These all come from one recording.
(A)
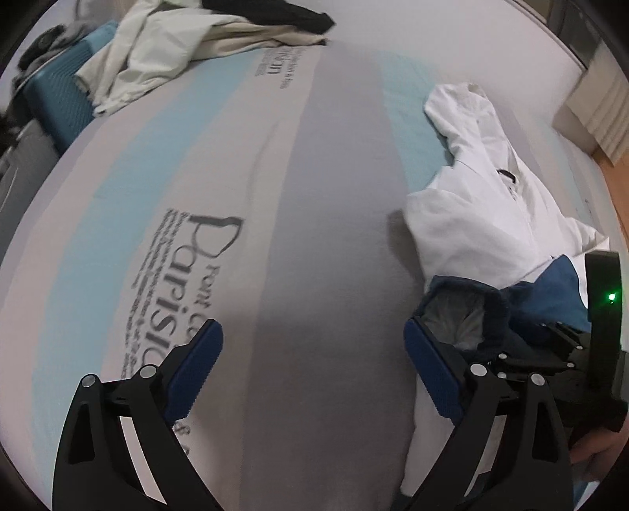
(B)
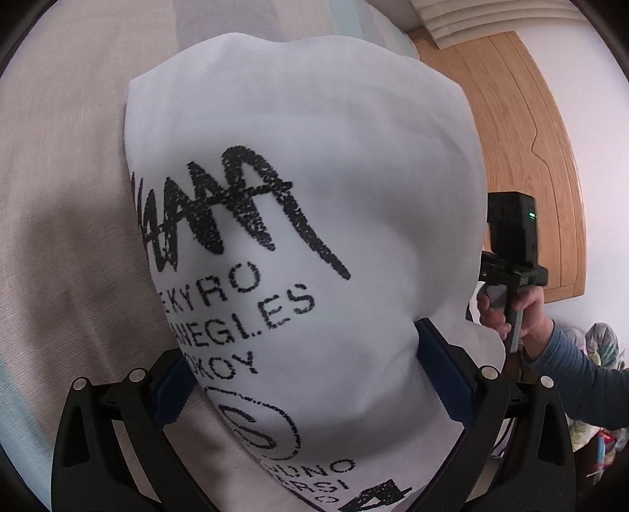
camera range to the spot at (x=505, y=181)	26.9 in
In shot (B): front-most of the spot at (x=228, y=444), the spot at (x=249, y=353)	The spot at (x=249, y=353)
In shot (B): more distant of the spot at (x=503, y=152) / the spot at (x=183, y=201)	The spot at (x=503, y=152)
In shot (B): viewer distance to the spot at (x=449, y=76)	25.7 in
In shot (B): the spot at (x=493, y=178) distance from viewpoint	27.9 in
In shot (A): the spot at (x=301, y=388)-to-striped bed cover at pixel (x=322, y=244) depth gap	2.4 in
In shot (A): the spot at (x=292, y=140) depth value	11.6 in
